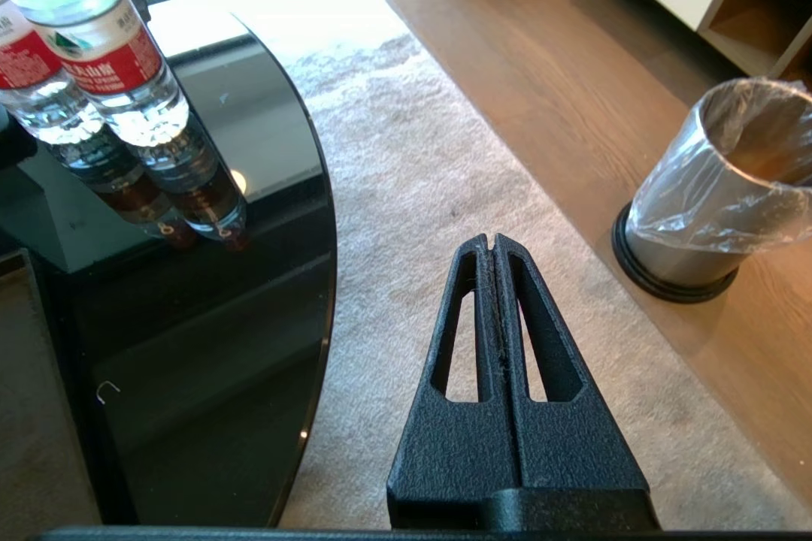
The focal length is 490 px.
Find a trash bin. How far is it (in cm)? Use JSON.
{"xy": [713, 222], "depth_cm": 63.9}
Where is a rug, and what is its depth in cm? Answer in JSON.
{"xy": [433, 185], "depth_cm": 95.2}
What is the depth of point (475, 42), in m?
1.160
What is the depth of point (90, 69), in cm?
34.7
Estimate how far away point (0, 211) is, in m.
0.386
